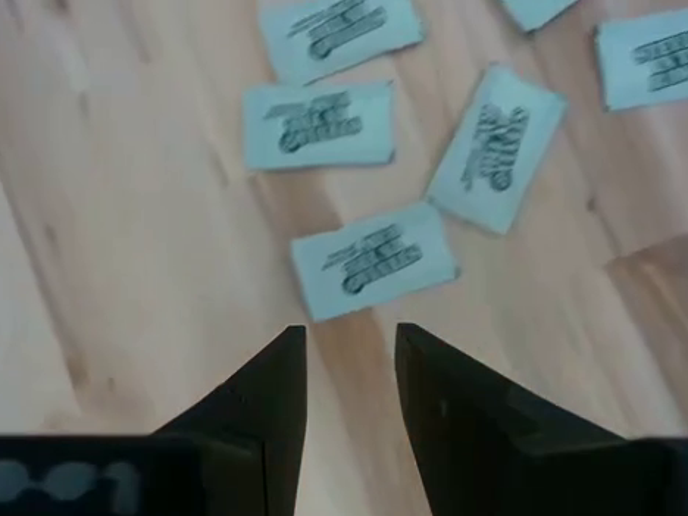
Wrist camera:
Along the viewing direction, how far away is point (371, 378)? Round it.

19 centimeters

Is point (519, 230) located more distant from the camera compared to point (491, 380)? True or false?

true

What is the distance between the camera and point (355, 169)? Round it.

20 centimeters

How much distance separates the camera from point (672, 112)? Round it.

20 centimeters

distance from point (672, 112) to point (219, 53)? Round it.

18 centimeters

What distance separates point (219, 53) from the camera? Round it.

20 centimeters

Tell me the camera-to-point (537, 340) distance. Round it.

19 centimeters

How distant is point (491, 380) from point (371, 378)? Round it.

12 centimeters

